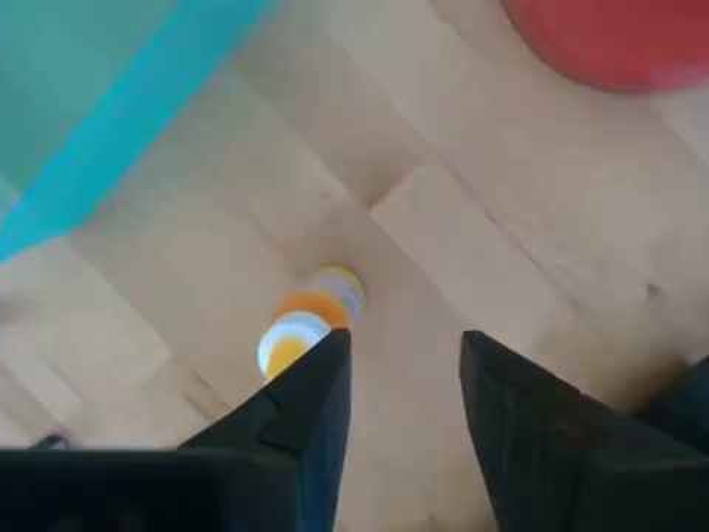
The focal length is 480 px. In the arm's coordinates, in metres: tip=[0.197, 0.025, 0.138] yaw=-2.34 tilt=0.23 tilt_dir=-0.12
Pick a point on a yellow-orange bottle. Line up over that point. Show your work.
Yellow-orange bottle: at (307, 316)
Spot straight below the gripper: (425, 252)
Gap right in the image: about -0.041 m
Gap up in the image: about -0.013 m
Image right, in the arm's axes = (cos(yaw), sin(yaw)) = (cos(-2.34), sin(-2.34)) = (-0.696, -0.718)
Image up, in the arm's axes = (-sin(yaw), cos(yaw)) = (0.718, -0.696)
Move = gap right * image right + gap up * image up = -0.041 * (-0.696, -0.718) + (-0.013) * (0.718, -0.696) = (0.019, 0.038) m
New position = tip + move = (0.197, 0.025) + (0.019, 0.038) = (0.216, 0.063) m
Distance to move = sqrt(0.019^2 + 0.038^2) = 0.042 m
Lined up to begin with (within 0.02 m)? 0.042 >= 0.02, so no
